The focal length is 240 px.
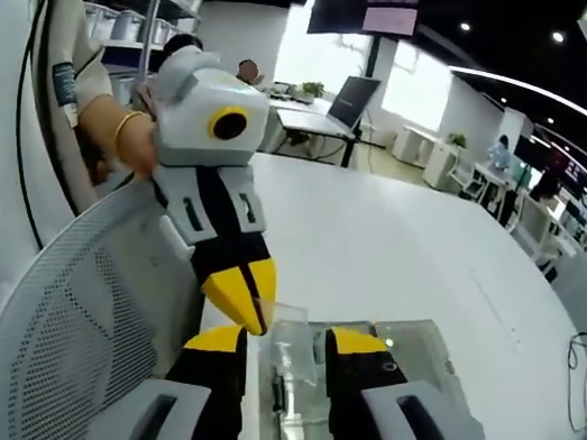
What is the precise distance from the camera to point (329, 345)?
0.10m

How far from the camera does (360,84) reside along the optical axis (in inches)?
31.86

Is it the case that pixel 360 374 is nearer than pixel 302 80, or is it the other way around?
pixel 360 374

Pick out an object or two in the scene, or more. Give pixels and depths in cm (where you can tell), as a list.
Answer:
- divider (294, 346)
- box (418, 350): 23.6 cm

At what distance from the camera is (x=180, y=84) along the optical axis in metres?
0.12

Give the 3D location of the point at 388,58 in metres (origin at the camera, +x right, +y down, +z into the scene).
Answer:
(1.995, -3.333, 3.796)

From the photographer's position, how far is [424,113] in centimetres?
428.9

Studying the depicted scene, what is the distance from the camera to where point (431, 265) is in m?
0.44

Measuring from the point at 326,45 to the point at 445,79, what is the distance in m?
2.80

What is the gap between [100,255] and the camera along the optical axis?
159 millimetres

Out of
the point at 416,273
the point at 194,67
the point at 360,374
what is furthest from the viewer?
the point at 416,273

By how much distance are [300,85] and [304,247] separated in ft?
11.06

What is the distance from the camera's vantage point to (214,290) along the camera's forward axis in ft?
0.42

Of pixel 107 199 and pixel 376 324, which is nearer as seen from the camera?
pixel 107 199

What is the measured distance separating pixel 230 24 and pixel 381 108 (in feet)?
11.42

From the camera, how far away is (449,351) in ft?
0.86

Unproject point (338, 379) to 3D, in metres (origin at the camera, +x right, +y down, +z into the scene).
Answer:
(0.016, 0.055, 0.067)

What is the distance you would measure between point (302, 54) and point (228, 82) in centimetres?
476.9
